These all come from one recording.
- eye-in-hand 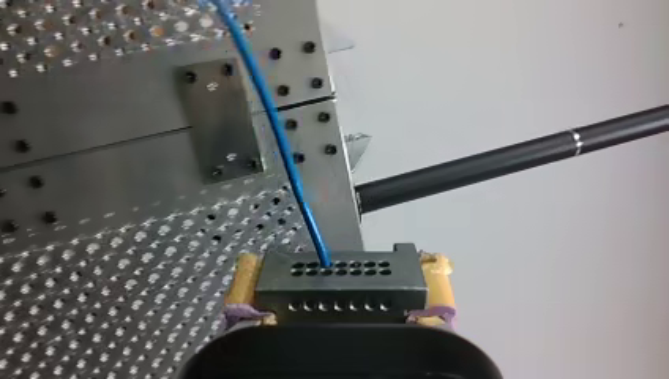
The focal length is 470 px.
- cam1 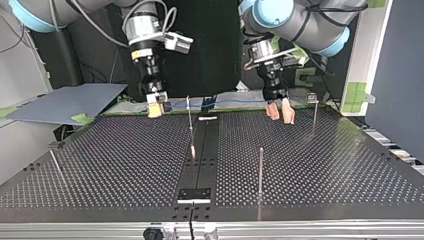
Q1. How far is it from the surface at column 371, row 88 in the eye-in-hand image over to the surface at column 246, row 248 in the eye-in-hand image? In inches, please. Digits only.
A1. 8

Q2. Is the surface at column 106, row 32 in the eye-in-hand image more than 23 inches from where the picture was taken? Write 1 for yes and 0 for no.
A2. 0

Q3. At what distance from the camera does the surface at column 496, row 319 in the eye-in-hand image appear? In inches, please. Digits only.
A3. 22

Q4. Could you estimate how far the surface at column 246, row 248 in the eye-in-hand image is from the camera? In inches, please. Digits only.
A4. 17

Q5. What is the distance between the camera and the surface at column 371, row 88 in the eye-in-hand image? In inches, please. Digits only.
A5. 18

